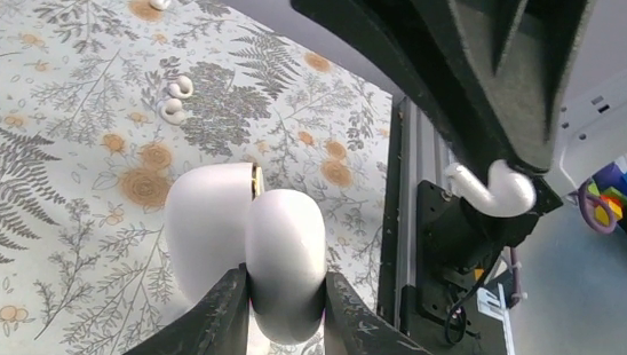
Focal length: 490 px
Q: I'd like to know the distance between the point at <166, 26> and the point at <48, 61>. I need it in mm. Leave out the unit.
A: 165
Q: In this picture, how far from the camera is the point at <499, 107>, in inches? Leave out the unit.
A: 6.4
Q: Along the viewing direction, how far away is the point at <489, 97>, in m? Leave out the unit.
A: 0.163
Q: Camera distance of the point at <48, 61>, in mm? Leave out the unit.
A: 471
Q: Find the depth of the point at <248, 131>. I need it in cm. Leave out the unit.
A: 53.9
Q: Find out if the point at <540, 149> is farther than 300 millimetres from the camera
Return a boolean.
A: false
